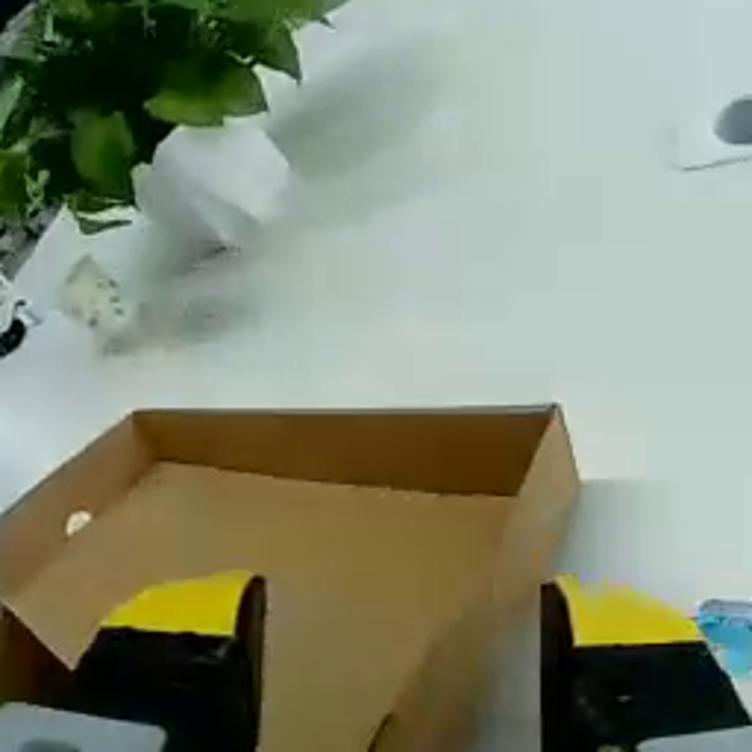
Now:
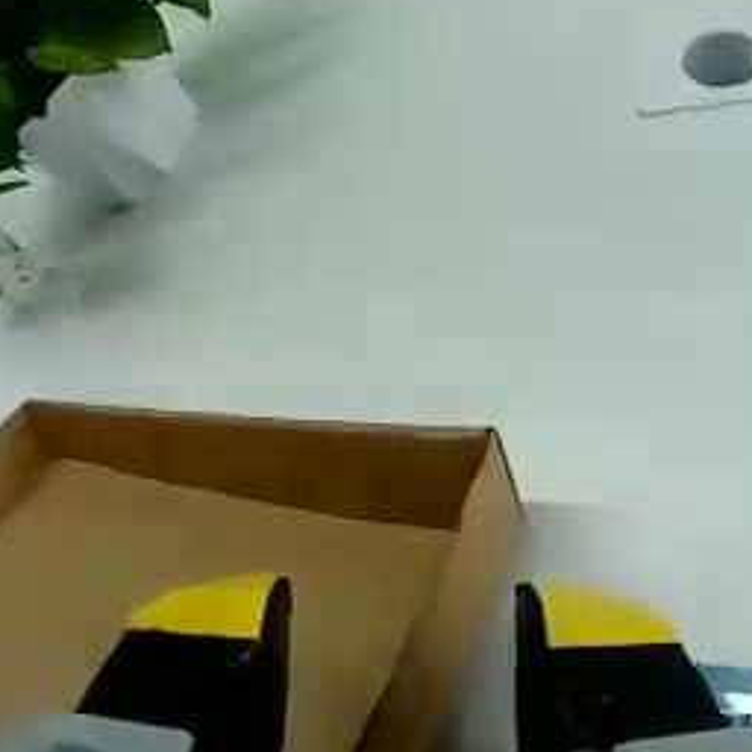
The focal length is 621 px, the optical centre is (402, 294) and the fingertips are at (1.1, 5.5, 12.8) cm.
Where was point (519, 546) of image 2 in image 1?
[574, 510]
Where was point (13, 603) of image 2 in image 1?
[112, 583]
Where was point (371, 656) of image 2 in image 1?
[425, 620]
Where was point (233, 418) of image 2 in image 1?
[330, 411]
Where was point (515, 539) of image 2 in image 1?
[574, 498]
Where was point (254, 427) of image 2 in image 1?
[346, 417]
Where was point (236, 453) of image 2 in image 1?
[329, 443]
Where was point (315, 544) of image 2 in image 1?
[387, 521]
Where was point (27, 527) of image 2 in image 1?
[125, 519]
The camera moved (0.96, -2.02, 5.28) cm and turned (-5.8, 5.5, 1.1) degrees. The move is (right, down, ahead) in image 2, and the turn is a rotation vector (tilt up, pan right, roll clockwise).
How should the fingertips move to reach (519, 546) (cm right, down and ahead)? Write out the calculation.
Match in image 1: (574, 510)
Lens distortion: noticeable, but triangulation still works here
Without the rotation = (574, 510) rotated by (5.8, -5.5, -1.1) degrees = (511, 435)
Parallax in y = 435 − 546 = -111 px
Pixels from centre = 435 − 294 = 141 px
Depth = (focal length × move down − pixels from centre × move ahead) ÷ parallax = (621 × (-2.02) − 141 × 5.28) ÷ (-111) = (-1254.42 − 744.48) ÷ (-111) = -1998.9 ÷ (-111) = 18.0 cm
Right of the camera ≈ 3.6 cm
Down from the camera ≈ 7.8 cm
Offset = (right, down, depth) − fingertips = (3.6, 7.8, 18.0) − (1.1, 5.5, 12.8) = (2.5, 2.3, 5.2) cm
Would the fingertips close on that exact spot? no
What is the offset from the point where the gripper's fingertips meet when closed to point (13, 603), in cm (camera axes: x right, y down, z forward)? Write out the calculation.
Match in image 1: (112, 583)
Lens distortion: too large to triangulate
Depth by eye ≈ 20.9 cm
Right of the camera ≈ -17.2 cm
Down from the camera ≈ 13.6 cm
Offset = (right, down, depth) − fingertips = (-17.2, 13.6, 20.9) − (1.1, 5.5, 12.8) = (-18.3, 8.1, 8.1) cm
Would the fingertips close on that exact spot? no
